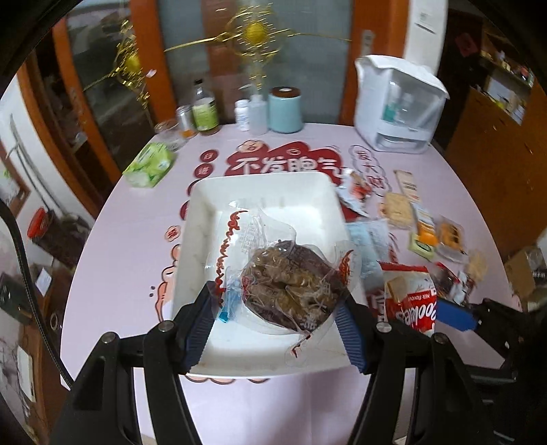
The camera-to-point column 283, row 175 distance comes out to 0.364 m.
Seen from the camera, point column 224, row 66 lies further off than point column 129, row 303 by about 0.197 m.
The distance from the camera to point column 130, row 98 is 0.561 m.
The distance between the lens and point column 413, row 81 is 0.368 m.
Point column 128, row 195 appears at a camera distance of 0.476 m.
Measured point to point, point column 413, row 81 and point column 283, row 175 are 0.486 m apart.
